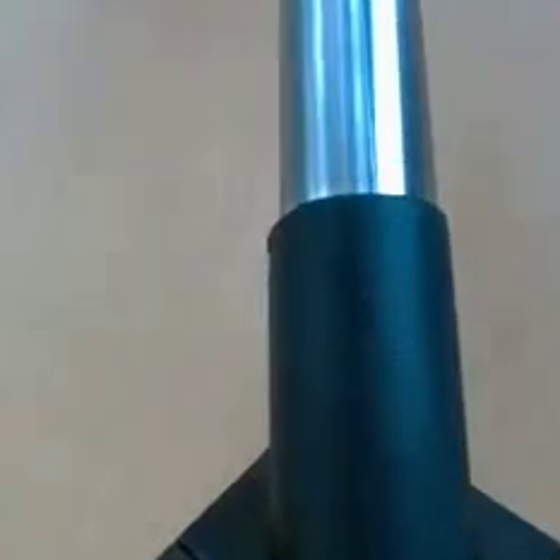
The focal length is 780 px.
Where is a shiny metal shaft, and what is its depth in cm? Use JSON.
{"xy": [349, 51], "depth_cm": 8.4}
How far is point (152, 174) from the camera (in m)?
0.170
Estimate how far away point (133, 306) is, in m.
0.173
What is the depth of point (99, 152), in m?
0.171
